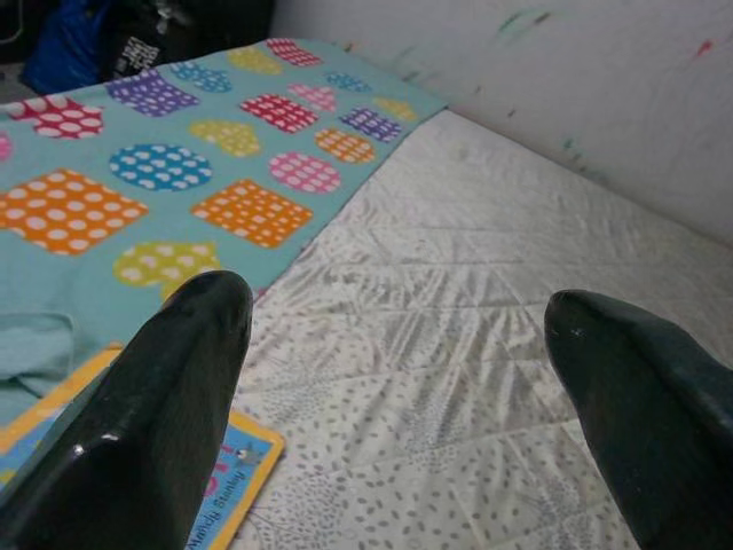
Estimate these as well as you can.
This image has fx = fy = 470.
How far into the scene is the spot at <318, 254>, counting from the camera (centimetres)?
about 64.8 centimetres
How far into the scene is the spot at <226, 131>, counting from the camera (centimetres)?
about 81.8 centimetres
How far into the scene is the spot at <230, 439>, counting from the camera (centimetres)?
about 40.2 centimetres
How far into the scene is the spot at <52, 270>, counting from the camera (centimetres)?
about 47.9 centimetres
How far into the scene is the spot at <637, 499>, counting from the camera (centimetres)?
about 7.2 centimetres
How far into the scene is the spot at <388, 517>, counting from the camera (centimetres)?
about 40.5 centimetres
